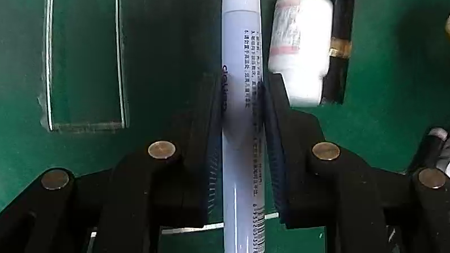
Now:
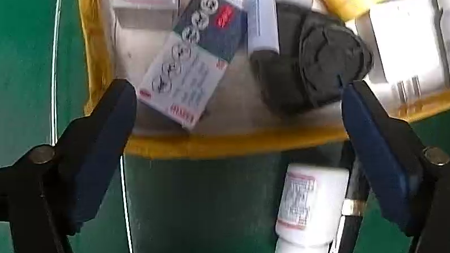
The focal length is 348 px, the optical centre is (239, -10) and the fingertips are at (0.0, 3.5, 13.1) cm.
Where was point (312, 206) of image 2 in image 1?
[304, 30]
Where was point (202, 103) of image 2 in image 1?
out of view
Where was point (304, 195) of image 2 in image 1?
[296, 19]
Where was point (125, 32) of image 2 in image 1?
out of view
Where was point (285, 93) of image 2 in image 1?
out of view
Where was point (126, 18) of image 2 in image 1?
out of view
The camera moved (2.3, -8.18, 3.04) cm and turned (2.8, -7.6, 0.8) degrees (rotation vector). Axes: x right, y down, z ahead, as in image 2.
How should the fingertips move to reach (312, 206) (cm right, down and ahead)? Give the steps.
Same point in image 1: (304, 30)
Lens distortion: too large to triangulate
Depth by eye ≈ 15.1 cm
Right of the camera ≈ 3.8 cm
Down from the camera ≈ 11.1 cm
From the fingertips = (right, down, depth) - fingertips = (3.8, 11.1, 15.1) - (0.0, 3.5, 13.1) = (3.8, 7.6, 2.0) cm
Between the fingers? no
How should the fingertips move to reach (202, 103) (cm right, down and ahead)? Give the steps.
Same point in image 1: out of view, so can't triangulate
Depth by eye ≈ 16.3 cm
Right of the camera ≈ -1.8 cm
Down from the camera ≈ 5.5 cm
From the fingertips = (right, down, depth) - fingertips = (-1.8, 5.5, 16.3) - (0.0, 3.5, 13.1) = (-1.8, 2.0, 3.2) cm
Between the fingers? no
